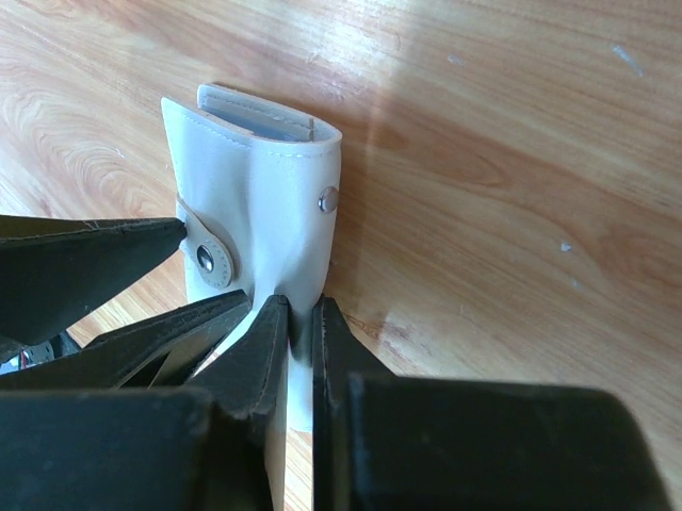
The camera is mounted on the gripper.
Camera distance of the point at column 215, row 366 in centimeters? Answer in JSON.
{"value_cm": 8.6}
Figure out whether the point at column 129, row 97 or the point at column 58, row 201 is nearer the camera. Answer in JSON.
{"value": "point at column 129, row 97"}
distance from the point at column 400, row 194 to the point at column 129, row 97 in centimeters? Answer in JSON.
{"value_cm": 13.4}
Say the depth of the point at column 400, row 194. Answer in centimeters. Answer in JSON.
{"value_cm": 12.9}
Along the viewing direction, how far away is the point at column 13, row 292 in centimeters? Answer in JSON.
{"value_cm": 12.4}
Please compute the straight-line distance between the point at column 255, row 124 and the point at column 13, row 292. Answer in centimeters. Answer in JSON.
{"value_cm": 8.8}
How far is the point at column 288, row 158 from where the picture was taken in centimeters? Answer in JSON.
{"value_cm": 11.9}
